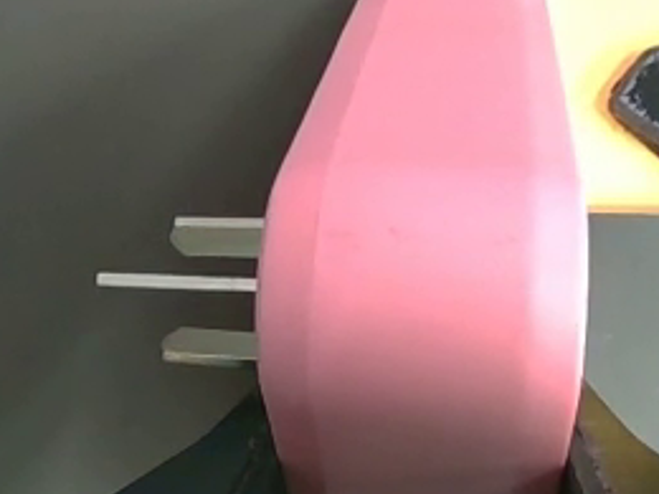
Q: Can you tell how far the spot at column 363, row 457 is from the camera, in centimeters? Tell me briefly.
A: Along the camera's viewing axis, the spot at column 363, row 457 is 10.1 centimeters out.
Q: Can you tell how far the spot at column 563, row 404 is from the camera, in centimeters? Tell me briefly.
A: Along the camera's viewing axis, the spot at column 563, row 404 is 9.6 centimeters out.
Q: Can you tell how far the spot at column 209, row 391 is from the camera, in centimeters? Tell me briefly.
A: Along the camera's viewing axis, the spot at column 209, row 391 is 17.4 centimeters out.
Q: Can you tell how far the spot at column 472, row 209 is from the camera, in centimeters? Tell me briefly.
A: Along the camera's viewing axis, the spot at column 472, row 209 is 9.2 centimeters out.
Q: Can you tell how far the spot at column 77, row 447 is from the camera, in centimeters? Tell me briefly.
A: Along the camera's viewing axis, the spot at column 77, row 447 is 15.6 centimeters out.
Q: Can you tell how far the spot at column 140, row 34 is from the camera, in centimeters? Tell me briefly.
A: Along the camera's viewing axis, the spot at column 140, row 34 is 16.7 centimeters out.
